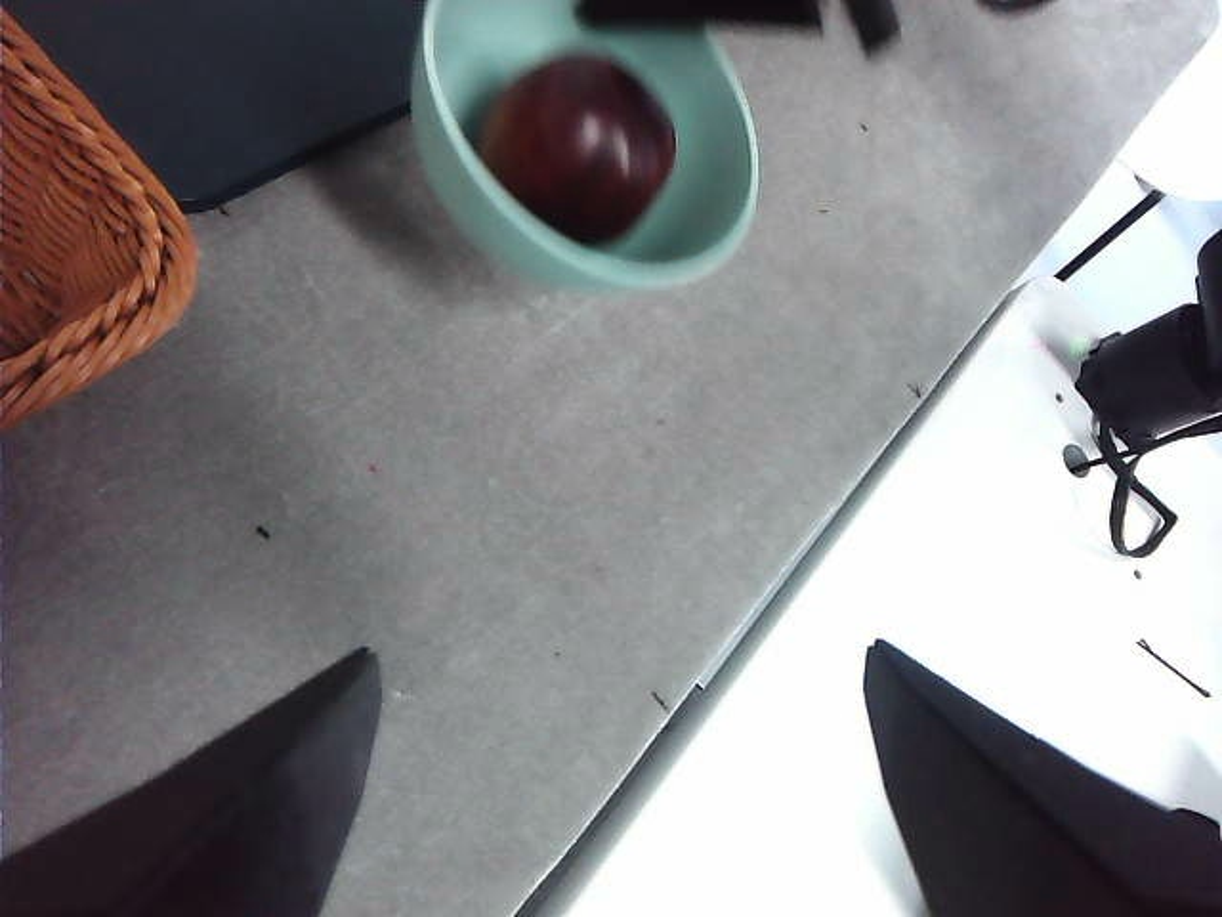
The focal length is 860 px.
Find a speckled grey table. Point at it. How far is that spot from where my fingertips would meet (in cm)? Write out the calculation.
Where the fingertips would meet: pixel (632, 668), depth ≈ 12.3 cm
Speckled grey table: pixel (480, 497), depth ≈ 33.3 cm
Forward = object depth − fingertip depth = 33.3 − 12.3 = 21.0 cm
Right of the fingertips ≈ -5.7 cm
Down from the fingertips ≈ -1.5 cm
Straight-line distance = √(forward² + right² + down²) = √(21.0² + (-5.7)² + (-1.5)²) = 21.8 cm
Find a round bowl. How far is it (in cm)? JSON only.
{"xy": [711, 201], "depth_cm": 33.6}
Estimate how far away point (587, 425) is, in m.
0.361
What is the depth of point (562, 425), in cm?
35.7
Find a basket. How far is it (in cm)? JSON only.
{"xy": [86, 251], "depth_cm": 26.1}
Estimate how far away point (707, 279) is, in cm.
41.3
